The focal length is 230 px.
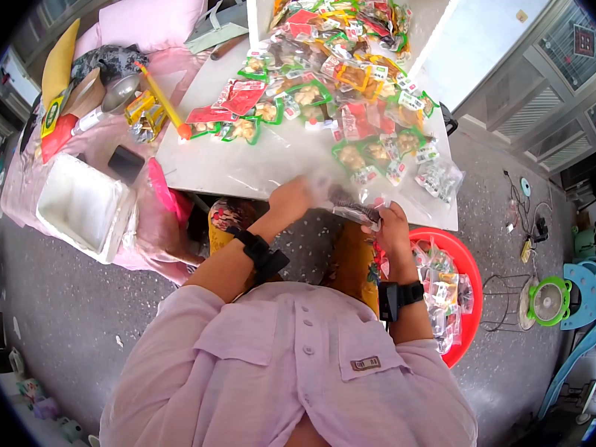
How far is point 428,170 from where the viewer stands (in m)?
0.495

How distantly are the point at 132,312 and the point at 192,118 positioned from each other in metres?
0.928

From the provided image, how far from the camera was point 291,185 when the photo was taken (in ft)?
1.394

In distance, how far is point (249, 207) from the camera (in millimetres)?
555

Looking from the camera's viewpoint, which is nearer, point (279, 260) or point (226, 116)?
point (279, 260)

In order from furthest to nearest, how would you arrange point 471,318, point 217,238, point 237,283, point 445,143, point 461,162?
point 461,162 > point 471,318 > point 445,143 > point 217,238 > point 237,283

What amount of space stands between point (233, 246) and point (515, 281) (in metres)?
1.729

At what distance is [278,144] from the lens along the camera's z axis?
489 millimetres

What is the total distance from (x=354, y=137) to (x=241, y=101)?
11.78 inches

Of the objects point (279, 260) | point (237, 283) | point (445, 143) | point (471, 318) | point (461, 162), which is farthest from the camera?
point (461, 162)

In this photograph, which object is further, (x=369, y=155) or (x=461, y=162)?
(x=461, y=162)

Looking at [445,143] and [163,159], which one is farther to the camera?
[445,143]

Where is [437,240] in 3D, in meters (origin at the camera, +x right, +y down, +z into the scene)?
(0.577, 0.069, 0.817)

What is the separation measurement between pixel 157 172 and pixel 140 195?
0.098 m

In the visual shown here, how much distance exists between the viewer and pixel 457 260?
804 mm

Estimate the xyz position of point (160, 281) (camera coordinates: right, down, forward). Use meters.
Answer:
(-0.617, 0.255, 0.858)

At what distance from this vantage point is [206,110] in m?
0.493

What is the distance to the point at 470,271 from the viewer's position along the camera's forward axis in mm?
763

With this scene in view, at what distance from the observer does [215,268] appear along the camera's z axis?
0.311m

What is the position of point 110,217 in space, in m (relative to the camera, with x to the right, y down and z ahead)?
(-0.486, -0.015, 0.440)

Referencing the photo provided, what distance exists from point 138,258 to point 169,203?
0.177 meters

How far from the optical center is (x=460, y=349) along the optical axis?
704 mm

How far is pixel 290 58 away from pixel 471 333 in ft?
4.139
